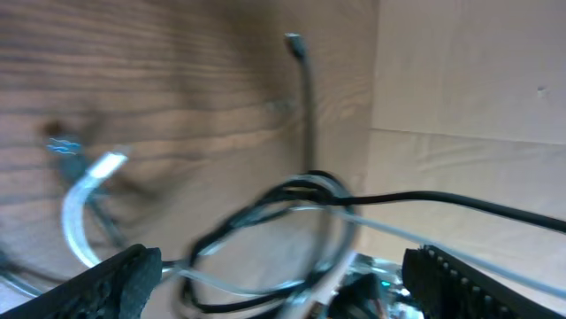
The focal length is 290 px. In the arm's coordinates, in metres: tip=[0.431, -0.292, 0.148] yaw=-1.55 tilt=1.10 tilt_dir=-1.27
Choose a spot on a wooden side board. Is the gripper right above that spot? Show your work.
Wooden side board: pixel (164, 76)
Spot straight below the gripper: (50, 191)
Offset right in the picture ≈ 0.082 m
Offset up in the picture ≈ 0.068 m
Picture right, in the arm's axes = (cos(yaw), sin(yaw)) = (cos(-1.55), sin(-1.55)) = (0.021, -1.000)
Picture up, in the arm's axes = (-sin(yaw), cos(yaw)) = (1.000, 0.021)
Move = offset right × picture right + offset up × picture up = 0.082 × (0.021, -1.000) + 0.068 × (1.000, 0.021) = (0.070, -0.081) m
Target = tip + move = (0.431, -0.292) + (0.070, -0.081) = (0.501, -0.373) m
Distance to move = √(0.070² + (-0.081)²) = 0.107 m
Lined up (within 0.02 m)? 0.107 ≥ 0.02, so no
